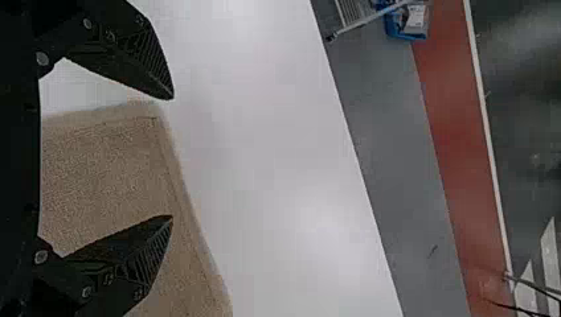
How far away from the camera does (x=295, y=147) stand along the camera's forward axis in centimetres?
31.9

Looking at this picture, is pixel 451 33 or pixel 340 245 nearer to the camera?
pixel 340 245

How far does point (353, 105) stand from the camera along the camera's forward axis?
1.539 meters

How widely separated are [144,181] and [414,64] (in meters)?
2.013

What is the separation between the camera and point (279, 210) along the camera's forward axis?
0.310m

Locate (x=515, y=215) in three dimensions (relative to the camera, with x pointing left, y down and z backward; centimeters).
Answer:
(-246.1, 61.7, -297.3)

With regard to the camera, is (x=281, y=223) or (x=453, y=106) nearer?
(x=281, y=223)

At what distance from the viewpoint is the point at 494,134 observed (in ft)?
8.629

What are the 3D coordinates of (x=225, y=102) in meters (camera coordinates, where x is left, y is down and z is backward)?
(0.052, -0.052, -0.272)

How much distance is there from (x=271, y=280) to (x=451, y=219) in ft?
7.637

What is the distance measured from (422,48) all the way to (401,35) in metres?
0.341

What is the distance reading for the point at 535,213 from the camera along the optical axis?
3.313 metres

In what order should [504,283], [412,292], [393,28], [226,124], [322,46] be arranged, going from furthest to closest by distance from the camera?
[504,283], [412,292], [393,28], [322,46], [226,124]

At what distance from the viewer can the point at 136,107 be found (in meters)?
0.227

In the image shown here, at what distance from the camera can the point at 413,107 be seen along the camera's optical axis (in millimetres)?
1869

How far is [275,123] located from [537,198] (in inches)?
171.64

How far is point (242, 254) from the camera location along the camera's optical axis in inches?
11.25

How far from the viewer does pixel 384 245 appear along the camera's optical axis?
5.639ft

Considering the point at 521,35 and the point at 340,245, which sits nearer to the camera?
the point at 340,245

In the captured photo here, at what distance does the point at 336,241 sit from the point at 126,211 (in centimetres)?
24.2

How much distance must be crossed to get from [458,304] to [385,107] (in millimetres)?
1789

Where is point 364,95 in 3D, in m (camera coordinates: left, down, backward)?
(-0.465, -0.342, -1.588)

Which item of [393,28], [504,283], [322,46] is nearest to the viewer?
[322,46]
